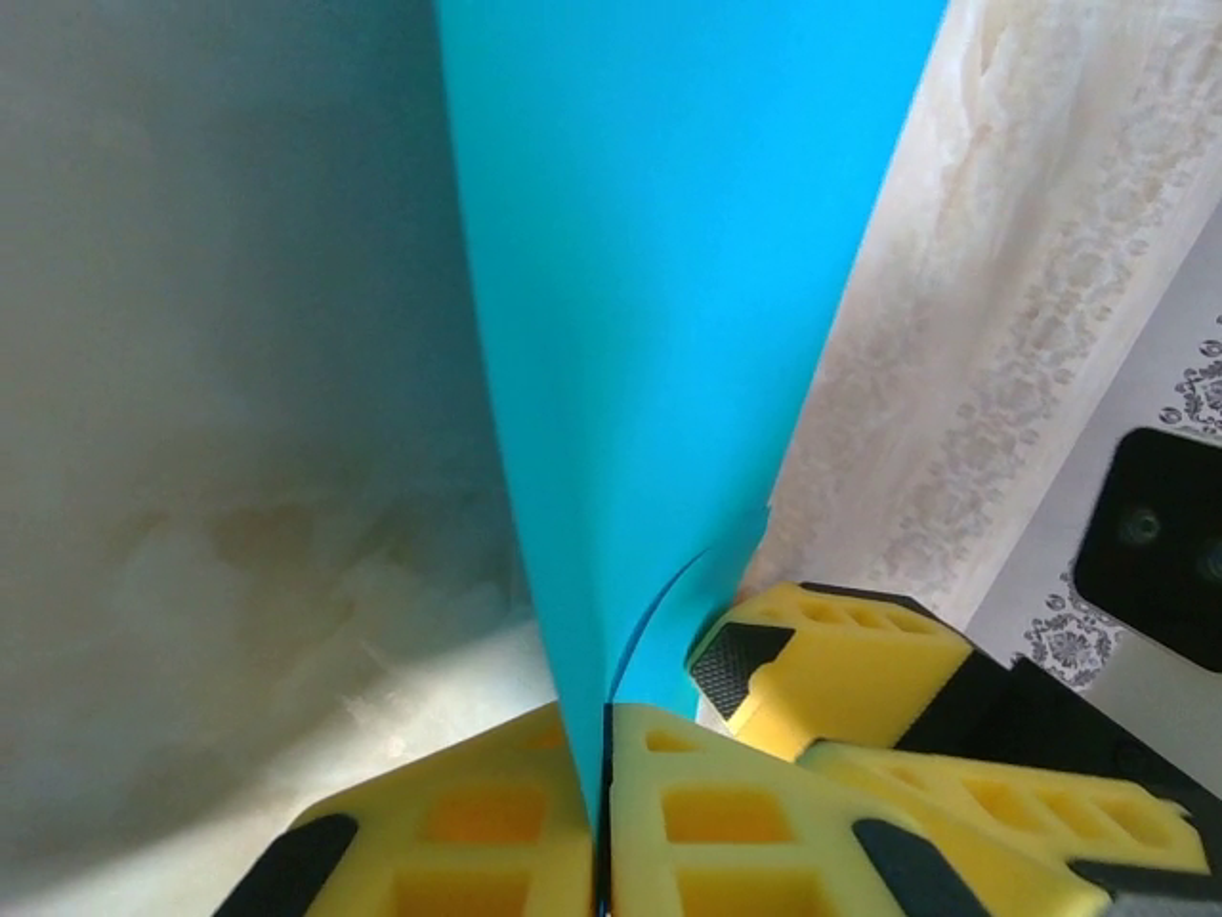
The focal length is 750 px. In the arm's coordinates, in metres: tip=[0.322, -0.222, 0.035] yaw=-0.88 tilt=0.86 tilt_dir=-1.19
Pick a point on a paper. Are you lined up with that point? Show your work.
Paper: pixel (669, 287)
Where the gripper would land if lowered straight down: (494, 647)
Offset right in the picture ≈ 0.028 m
Offset up in the picture ≈ 0.046 m
Picture right, in the arm's axes = (cos(yaw), sin(yaw)) = (cos(-0.88), sin(-0.88)) = (0.637, -0.771)
Picture up, in the arm's axes = (-sin(yaw), cos(yaw)) = (0.771, 0.637)
Move = offset right × picture right + offset up × picture up = 0.028 × (0.637, -0.771) + 0.046 × (0.771, 0.637) = (0.053, 0.008) m
Goal = tip + move = (0.322, -0.222) + (0.053, 0.008) = (0.375, -0.214) m
Distance to move = √(0.053² + 0.008²) = 0.054 m
Lined up (within 0.02 m)? 0.054 ≥ 0.02, so no
